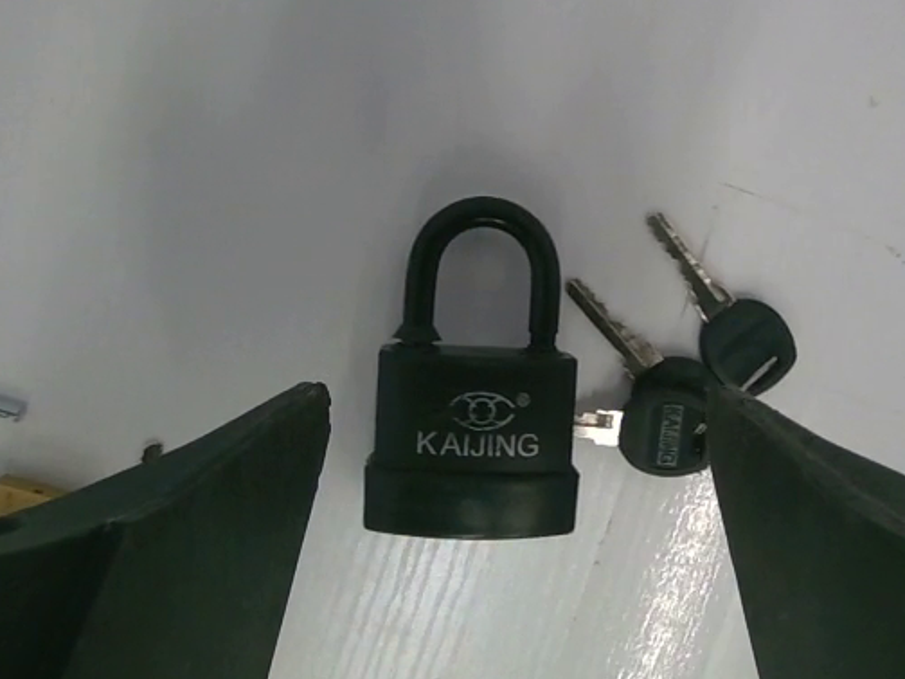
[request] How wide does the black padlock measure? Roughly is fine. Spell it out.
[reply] five centimetres
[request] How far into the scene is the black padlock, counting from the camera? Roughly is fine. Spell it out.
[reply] eighteen centimetres
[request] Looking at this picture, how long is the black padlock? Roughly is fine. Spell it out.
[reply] nine centimetres
